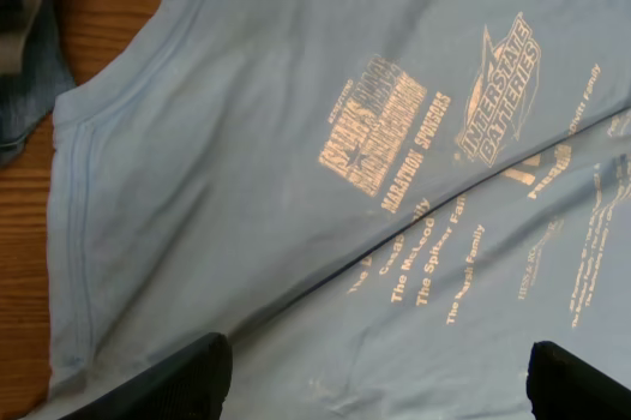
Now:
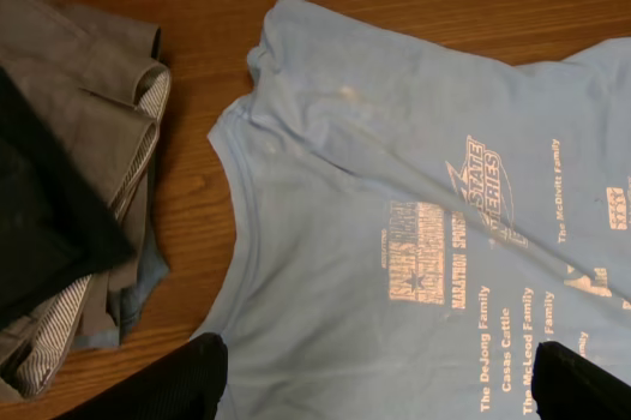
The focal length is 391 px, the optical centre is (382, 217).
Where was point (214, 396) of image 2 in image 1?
on the gripper
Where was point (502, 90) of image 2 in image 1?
out of view
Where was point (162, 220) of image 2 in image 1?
[73, 20]
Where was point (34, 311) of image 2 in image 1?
out of view
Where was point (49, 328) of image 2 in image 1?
out of view
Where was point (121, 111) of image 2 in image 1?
out of view
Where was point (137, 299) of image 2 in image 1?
[21, 118]
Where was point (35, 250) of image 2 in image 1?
out of view
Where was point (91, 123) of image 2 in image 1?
out of view
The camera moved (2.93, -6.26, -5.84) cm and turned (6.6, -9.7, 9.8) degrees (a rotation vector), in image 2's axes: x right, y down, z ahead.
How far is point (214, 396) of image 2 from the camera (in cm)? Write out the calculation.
In image 1: it moves with the camera, so can't triangulate
Depth by eye ≈ 9.0 cm
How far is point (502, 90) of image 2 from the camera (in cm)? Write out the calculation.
In image 1: out of view, so can't triangulate
Depth by eye ≈ 37.0 cm
